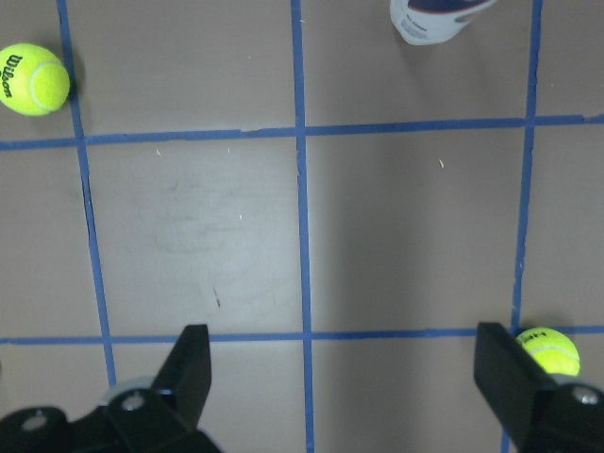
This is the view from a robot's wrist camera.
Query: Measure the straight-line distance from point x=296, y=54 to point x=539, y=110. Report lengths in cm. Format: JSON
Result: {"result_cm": 25.7}
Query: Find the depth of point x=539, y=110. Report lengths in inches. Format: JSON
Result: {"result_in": 17.9}
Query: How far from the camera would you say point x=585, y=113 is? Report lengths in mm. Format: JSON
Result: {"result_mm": 455}
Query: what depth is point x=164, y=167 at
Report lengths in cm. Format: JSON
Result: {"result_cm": 47.8}
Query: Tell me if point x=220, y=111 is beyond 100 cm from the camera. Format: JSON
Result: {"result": false}
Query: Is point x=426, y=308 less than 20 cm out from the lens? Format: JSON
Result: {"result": false}
